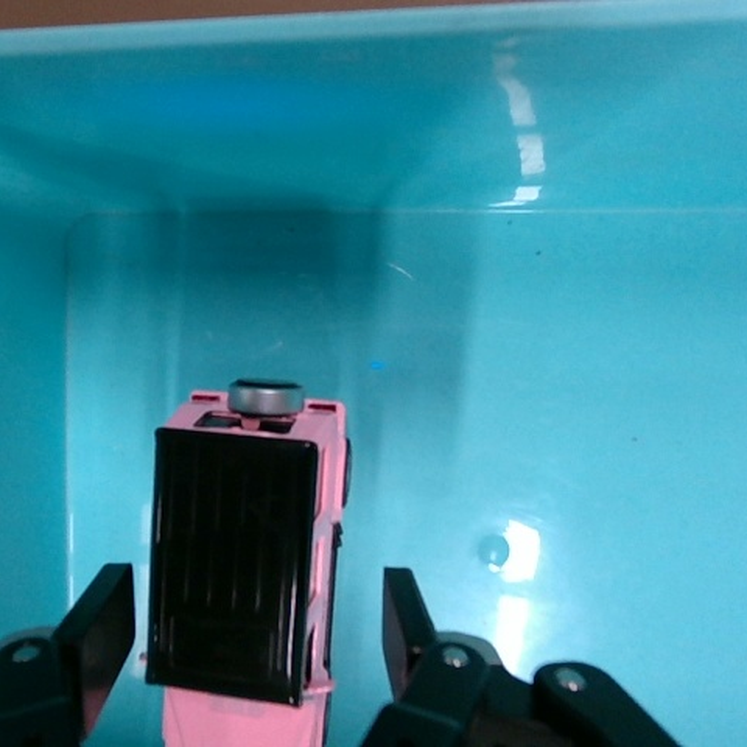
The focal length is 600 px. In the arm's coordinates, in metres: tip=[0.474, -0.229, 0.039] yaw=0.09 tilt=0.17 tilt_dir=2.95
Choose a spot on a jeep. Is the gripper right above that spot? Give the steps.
Jeep: at (248, 584)
Going straight down, the gripper lands at: (261, 595)
Error right in the image ≈ 0.001 m
Error up in the image ≈ 0.010 m
Image right, in the arm's axes = (cos(yaw), sin(yaw)) = (cos(0.09), sin(0.09)) = (0.996, 0.090)
Image up, in the arm's axes = (-sin(yaw), cos(yaw)) = (-0.090, 0.996)
Move = error right · image right + error up · image up = 0.001 · (0.996, 0.090) + 0.010 · (-0.090, 0.996) = (0.000, 0.010) m
New position = tip + move = (0.474, -0.229) + (0.000, 0.010) = (0.474, -0.219) m
Length of the move = √(0.000² + 0.010²) = 0.010 m
Lined up (within 0.02 m)? 0.010 < 0.02, so yes
